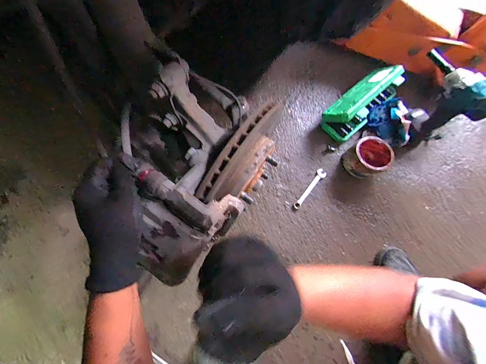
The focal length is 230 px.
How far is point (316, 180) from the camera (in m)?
0.659
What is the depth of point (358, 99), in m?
0.652
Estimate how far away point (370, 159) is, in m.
0.610
